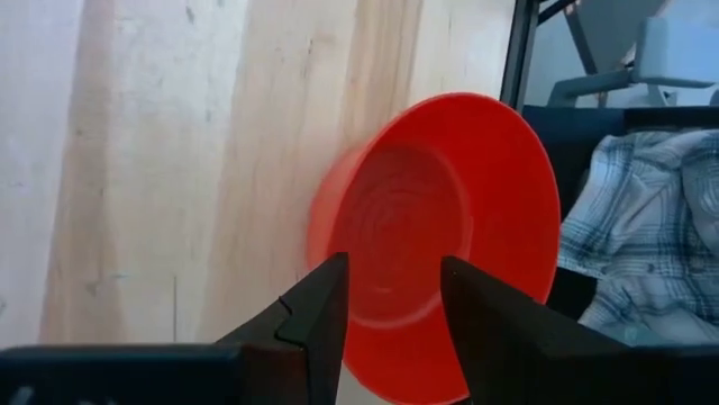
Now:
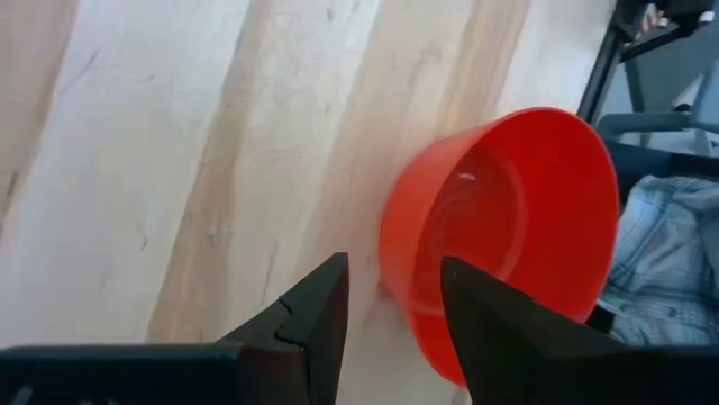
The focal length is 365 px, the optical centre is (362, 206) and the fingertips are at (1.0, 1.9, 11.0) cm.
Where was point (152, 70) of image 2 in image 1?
out of view
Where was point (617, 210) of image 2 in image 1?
[555, 184]
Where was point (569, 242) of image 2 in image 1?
[514, 221]
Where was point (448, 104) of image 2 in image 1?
[354, 91]
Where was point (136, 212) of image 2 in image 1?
out of view
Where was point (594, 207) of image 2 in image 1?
[533, 184]
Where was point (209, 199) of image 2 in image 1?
[80, 244]
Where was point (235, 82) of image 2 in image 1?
[84, 104]
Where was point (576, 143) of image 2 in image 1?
[497, 125]
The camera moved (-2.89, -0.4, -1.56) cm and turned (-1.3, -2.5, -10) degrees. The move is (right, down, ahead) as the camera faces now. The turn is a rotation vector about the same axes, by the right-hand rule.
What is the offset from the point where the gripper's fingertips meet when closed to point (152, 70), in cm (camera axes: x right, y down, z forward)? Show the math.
In image 1: out of view, so can't triangulate
Depth by eye: about 11.8 cm
Right of the camera = (x - centre x) * depth / focal length = (152 - 362) * 11.8 / 365 = -6.8 cm
Down from the camera = (y - centre y) * depth / focal length = (70 - 206) * 11.8 / 365 = -4.4 cm
Offset = (right, down, depth) - fingertips = (-6.8, -4.4, 11.8) - (1.0, 1.9, 11.0) = (-7.8, -6.3, 0.8) cm
Would closing now pinch that exact spot? no
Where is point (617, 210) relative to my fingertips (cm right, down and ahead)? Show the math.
In image 1: (555, 184)
Lens distortion: small
Corrected for the turn = (555, 184) rotated by (1.3, 2.5, 10) degrees = (578, 211)
Disparity in x = 578 - 617 = -39 px
Pixels from centre = 578 - 362 = 216 px
Depth = (focal length * move right - pixels from centre * move ahead) / disparity = (365 * (-2.89) - 216 * (-1.56)) / (-39) = (-1054.85 - (-336.96)) / (-39) = -717.89 / (-39) = 18.4 cm
Right of the camera = (x - centre x) * depth / focal length = (617 - 362) * 18.4 / 365 = 12.9 cm
Down from the camera = (y - centre y) * depth / focal length = (210 - 206) * 18.4 / 365 = 0.2 cm
Offset = (right, down, depth) - fingertips = (12.9, 0.2, 18.4) - (1.0, 1.9, 11.0) = (11.9, -1.7, 7.4) cm
Would closing now pinch that exact spot? no
